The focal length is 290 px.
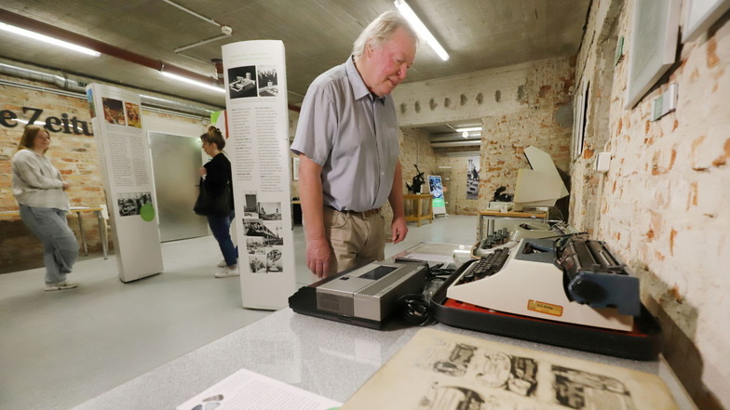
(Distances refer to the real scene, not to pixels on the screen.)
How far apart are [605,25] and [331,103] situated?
7.26ft

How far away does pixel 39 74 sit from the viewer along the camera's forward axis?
4066 mm

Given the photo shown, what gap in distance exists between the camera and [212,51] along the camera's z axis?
408cm

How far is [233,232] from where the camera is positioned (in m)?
4.48

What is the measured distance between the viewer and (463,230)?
6.31 metres

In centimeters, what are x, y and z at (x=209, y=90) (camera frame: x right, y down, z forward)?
(-289, -212, 545)

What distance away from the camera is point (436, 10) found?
3.17 metres

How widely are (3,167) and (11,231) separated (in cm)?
86

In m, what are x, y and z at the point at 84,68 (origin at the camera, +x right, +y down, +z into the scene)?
(-4.13, -2.01, 4.33)

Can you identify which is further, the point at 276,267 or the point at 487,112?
the point at 487,112

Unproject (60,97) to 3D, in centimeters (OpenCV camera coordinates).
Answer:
(-452, -161, 438)

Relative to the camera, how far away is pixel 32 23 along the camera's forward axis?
9.76 feet

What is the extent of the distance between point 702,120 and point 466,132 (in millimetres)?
8873

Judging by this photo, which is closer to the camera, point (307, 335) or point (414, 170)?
point (307, 335)

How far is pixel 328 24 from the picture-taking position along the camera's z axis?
342 centimetres

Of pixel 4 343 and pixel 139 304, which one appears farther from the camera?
pixel 139 304

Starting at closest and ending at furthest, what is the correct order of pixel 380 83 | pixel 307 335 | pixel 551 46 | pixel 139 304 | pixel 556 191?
pixel 307 335, pixel 380 83, pixel 139 304, pixel 556 191, pixel 551 46

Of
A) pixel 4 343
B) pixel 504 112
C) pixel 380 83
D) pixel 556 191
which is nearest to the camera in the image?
pixel 380 83

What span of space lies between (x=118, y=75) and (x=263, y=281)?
4652mm

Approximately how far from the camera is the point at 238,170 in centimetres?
229

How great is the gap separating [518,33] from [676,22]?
371cm

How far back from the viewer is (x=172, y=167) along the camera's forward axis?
570 centimetres

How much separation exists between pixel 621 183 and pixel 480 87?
440 centimetres
